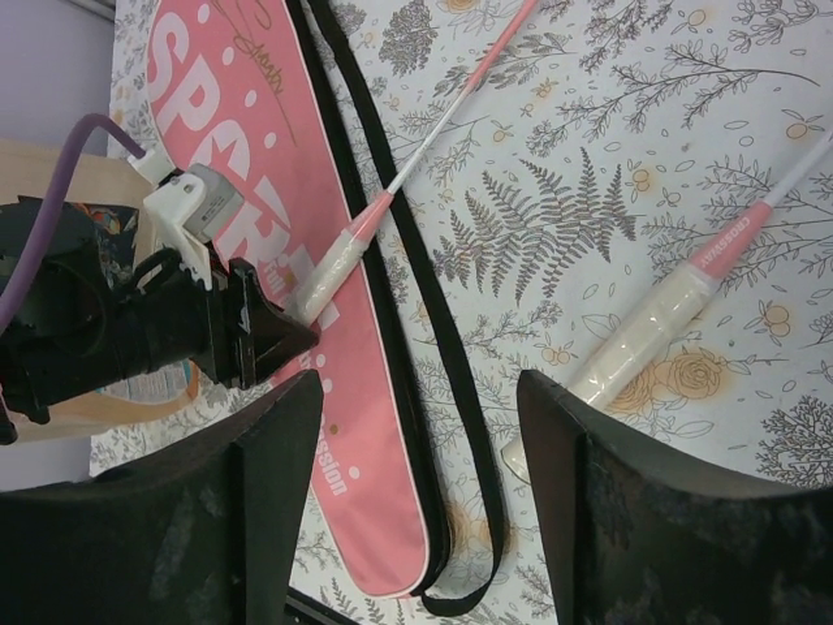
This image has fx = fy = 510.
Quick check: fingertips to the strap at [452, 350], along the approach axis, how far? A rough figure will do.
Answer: 145 millimeters
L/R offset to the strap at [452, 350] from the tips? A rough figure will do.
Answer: Right by 25 millimeters
